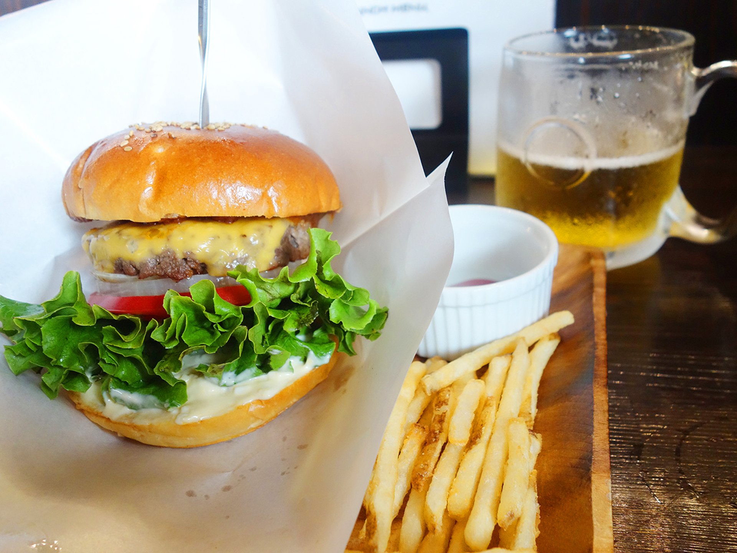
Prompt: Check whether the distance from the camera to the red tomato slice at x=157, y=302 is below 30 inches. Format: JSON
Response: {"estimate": true}

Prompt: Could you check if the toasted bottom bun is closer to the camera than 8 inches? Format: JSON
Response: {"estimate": false}

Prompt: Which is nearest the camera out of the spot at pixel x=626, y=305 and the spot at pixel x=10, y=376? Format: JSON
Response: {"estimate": "spot at pixel x=10, y=376"}

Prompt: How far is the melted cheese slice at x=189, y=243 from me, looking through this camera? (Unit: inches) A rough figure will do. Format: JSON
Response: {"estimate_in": 12}

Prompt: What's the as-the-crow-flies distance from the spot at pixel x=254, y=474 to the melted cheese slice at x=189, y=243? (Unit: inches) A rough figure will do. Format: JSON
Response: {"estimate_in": 3}

